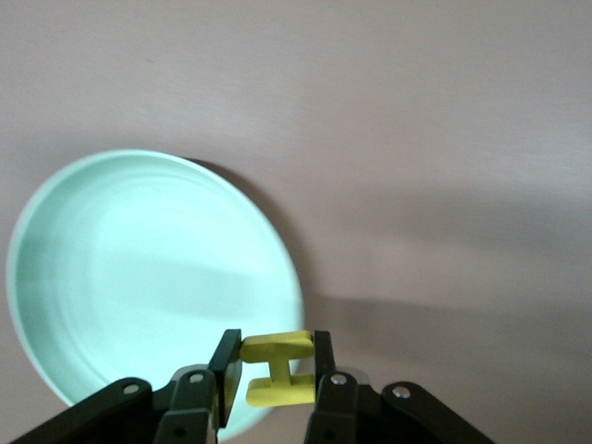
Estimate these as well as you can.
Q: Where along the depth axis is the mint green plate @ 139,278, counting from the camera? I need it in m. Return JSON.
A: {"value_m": 0.250}
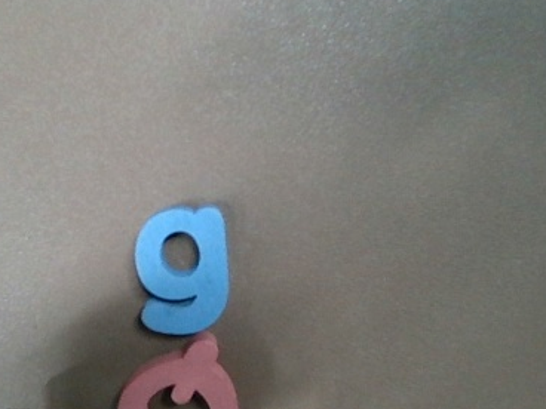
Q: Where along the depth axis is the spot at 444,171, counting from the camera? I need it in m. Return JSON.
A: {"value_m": 0.161}
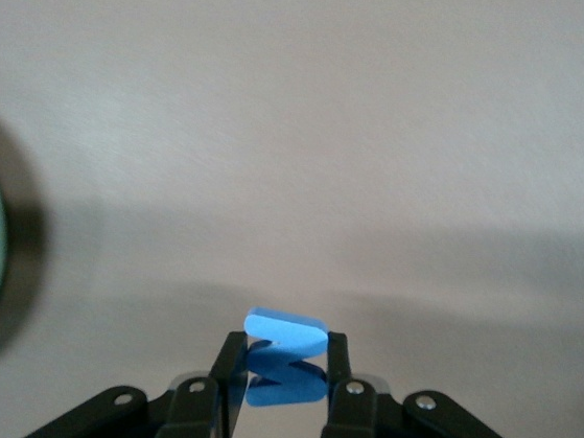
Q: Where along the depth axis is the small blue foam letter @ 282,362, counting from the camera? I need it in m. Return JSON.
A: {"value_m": 0.146}
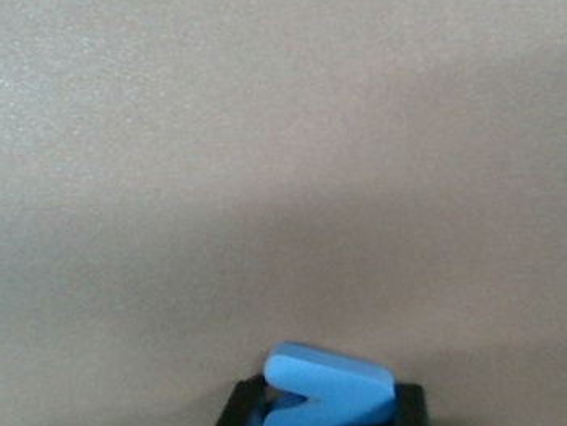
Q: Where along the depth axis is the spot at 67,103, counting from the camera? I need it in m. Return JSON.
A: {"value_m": 0.153}
